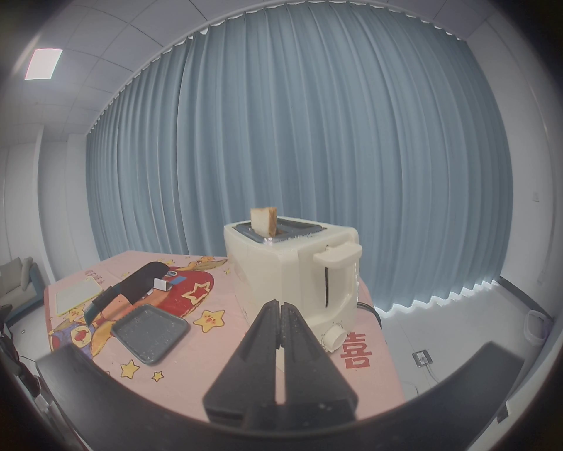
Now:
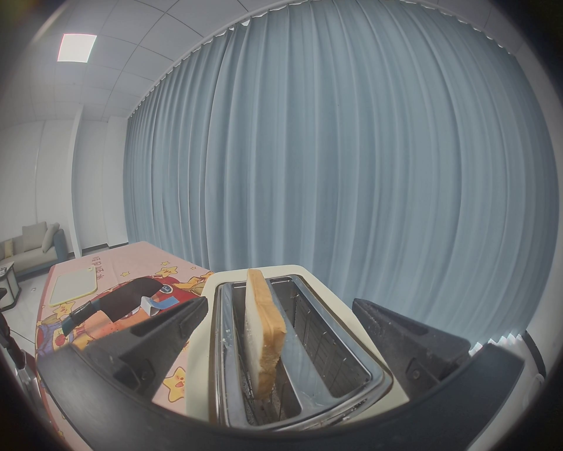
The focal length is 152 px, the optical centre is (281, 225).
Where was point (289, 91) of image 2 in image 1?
[248, 98]
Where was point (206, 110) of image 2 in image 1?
[171, 120]
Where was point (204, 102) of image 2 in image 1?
[169, 112]
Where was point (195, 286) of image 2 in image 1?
[196, 267]
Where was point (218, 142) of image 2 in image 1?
[186, 149]
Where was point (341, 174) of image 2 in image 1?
[298, 165]
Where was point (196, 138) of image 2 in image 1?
[164, 147]
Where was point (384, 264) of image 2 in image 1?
hidden
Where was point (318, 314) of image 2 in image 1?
[291, 222]
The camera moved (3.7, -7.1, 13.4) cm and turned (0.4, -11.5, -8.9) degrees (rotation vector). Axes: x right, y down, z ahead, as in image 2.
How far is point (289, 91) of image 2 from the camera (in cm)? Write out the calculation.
In image 1: (248, 98)
Lens distortion: too large to triangulate
Depth by eye ~ 73.0 cm
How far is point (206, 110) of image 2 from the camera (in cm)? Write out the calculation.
In image 1: (171, 120)
Lens distortion: too large to triangulate
Depth by eye ~ 98.5 cm
